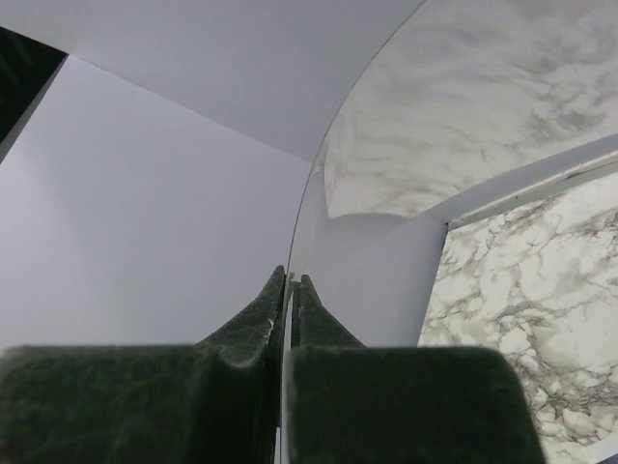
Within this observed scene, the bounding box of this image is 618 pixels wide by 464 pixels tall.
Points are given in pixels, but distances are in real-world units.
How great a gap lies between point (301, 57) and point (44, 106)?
55.3cm

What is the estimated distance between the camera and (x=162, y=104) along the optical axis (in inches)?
32.29

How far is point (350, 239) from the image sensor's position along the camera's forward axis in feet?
2.87

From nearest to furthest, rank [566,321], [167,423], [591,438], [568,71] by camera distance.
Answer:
[167,423], [591,438], [568,71], [566,321]

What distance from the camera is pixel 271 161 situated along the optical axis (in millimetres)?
863

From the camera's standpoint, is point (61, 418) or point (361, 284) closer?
point (61, 418)

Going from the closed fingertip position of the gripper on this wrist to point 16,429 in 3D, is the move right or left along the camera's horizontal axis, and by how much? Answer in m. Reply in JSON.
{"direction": "left", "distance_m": 0.018}

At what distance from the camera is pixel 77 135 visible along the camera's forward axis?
761 millimetres

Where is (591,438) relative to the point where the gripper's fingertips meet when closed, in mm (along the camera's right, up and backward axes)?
(311, -203, -260)

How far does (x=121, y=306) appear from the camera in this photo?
71.8cm

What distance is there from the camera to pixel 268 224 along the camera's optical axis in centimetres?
83.0

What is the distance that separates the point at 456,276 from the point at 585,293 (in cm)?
29.8

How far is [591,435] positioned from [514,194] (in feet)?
1.41

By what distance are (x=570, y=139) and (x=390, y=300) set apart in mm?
479

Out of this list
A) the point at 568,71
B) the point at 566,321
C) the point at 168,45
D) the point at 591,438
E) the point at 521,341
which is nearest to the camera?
the point at 591,438

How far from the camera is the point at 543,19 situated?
0.39 meters

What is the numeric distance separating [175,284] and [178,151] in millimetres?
284

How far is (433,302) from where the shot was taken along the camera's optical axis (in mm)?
823

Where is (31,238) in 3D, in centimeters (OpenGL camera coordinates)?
(-52.7, -0.7, -70.2)

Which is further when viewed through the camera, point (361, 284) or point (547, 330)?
point (361, 284)

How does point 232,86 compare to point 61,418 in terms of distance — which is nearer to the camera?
point 61,418

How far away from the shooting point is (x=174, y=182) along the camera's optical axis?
79.4 cm

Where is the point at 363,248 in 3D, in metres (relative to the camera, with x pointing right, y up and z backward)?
(0.119, -0.033, -0.878)

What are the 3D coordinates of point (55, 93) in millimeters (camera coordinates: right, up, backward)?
(-526, 290, -767)

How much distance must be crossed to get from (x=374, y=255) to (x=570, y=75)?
0.52 m

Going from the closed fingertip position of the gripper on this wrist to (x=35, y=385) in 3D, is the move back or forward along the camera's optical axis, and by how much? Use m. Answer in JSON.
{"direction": "back", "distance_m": 0.117}

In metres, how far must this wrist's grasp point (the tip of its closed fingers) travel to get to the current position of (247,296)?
0.66
